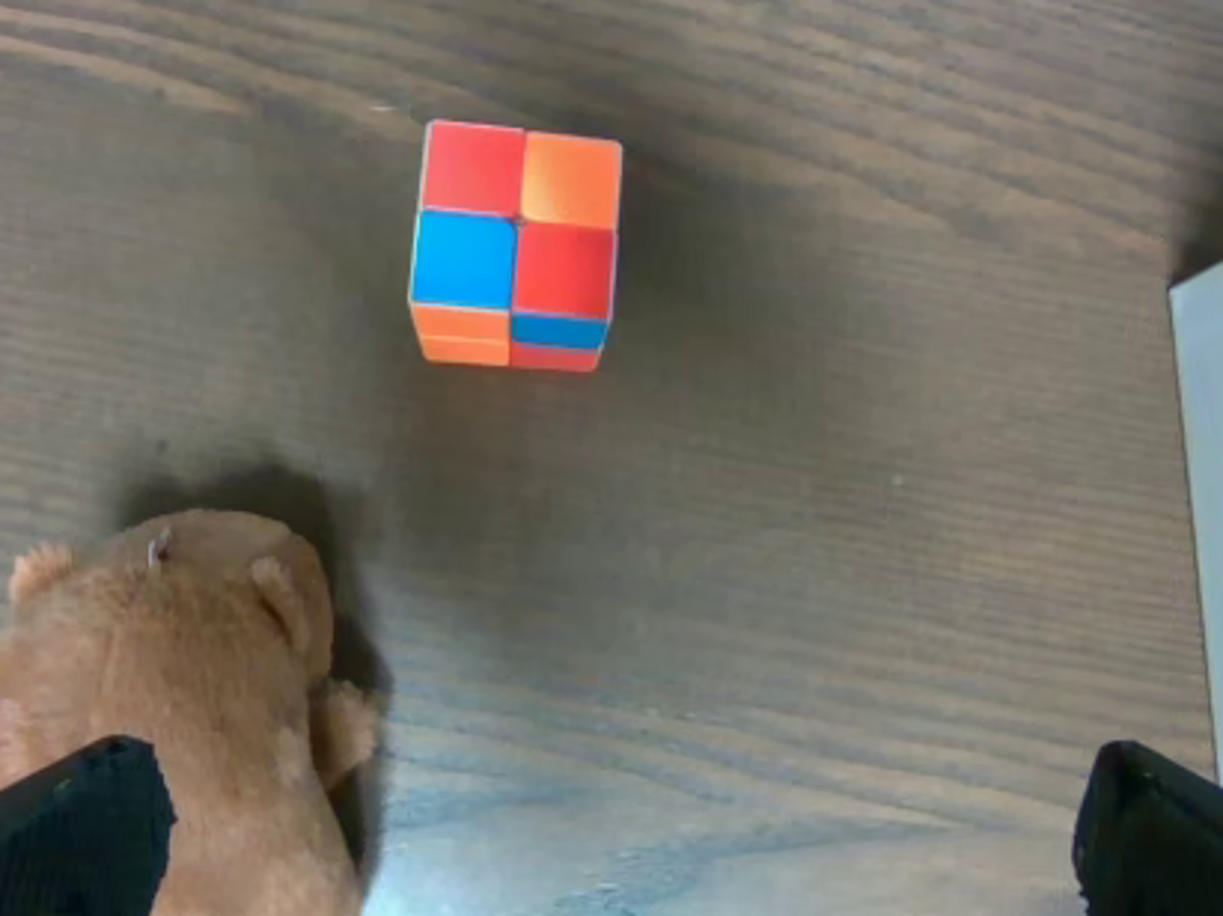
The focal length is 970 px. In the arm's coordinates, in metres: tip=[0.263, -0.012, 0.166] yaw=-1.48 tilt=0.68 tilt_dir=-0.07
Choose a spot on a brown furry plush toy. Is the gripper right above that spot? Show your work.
Brown furry plush toy: pixel (162, 643)
Where the gripper would land: (521, 707)
Gap right in the image: about -0.074 m
Gap up in the image: about 0.015 m
Image right, in the arm's axes = (cos(yaw), sin(yaw)) = (cos(-1.48), sin(-1.48)) = (0.091, -0.996)
Image up, in the arm's axes = (-sin(yaw), cos(yaw)) = (0.996, 0.091)
Move = gap right * image right + gap up * image up = -0.074 * (0.091, -0.996) + 0.015 * (0.996, 0.091) = (0.008, 0.075) m
Target = tip + move = (0.263, -0.012) + (0.008, 0.075) = (0.271, 0.063) m
Distance to move = sqrt(0.008^2 + 0.075^2) = 0.075 m
Lined up (within 0.02 m)? 0.075 >= 0.02, so no
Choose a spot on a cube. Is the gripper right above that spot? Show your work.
Cube: pixel (519, 206)
Where the gripper would land: (521, 707)
Gap right in the image: about -0.006 m
Gap up in the image: about 0.122 m
Image right, in the arm's axes = (cos(yaw), sin(yaw)) = (cos(-1.48), sin(-1.48)) = (0.091, -0.996)
Image up, in the arm's axes = (-sin(yaw), cos(yaw)) = (0.996, 0.091)
Move = gap right * image right + gap up * image up = -0.006 * (0.091, -0.996) + 0.122 * (0.996, 0.091) = (0.121, 0.017) m
Target = tip + move = (0.263, -0.012) + (0.121, 0.017) = (0.384, 0.005) m
Distance to move = sqrt(0.121^2 + 0.017^2) = 0.122 m
Lined up (within 0.02 m)? 0.122 >= 0.02, so no
